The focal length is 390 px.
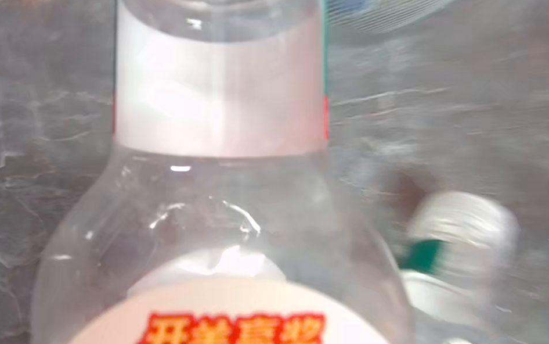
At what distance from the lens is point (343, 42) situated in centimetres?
24.8

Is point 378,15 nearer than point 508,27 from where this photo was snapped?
Yes

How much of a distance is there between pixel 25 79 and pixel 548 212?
348 mm

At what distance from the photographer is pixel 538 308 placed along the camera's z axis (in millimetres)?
289

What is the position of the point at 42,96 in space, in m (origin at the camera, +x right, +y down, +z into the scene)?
(-0.099, -0.030, 0.155)

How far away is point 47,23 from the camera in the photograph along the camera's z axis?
0.537 ft

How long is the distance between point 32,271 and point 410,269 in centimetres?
16.9

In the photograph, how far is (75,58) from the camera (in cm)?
16.7

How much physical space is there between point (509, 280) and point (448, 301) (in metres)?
0.123

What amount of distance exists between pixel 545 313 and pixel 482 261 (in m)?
0.126

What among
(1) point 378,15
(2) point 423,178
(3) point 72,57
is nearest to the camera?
(3) point 72,57

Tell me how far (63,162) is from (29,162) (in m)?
0.013

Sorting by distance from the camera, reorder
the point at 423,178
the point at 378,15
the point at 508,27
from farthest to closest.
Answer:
the point at 508,27, the point at 423,178, the point at 378,15

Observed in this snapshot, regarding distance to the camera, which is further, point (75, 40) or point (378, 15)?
point (378, 15)

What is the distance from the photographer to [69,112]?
6.29 inches

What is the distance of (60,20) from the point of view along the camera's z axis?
167 millimetres

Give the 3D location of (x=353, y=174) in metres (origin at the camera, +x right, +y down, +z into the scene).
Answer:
(0.043, 0.002, 0.234)

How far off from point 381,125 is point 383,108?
0.43 inches

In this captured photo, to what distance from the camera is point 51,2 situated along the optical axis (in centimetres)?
16.7

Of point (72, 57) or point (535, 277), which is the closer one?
point (72, 57)

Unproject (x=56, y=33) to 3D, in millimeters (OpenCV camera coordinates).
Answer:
(-97, -57, 165)

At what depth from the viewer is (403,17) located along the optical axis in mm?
240

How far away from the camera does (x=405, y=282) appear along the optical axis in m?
0.194
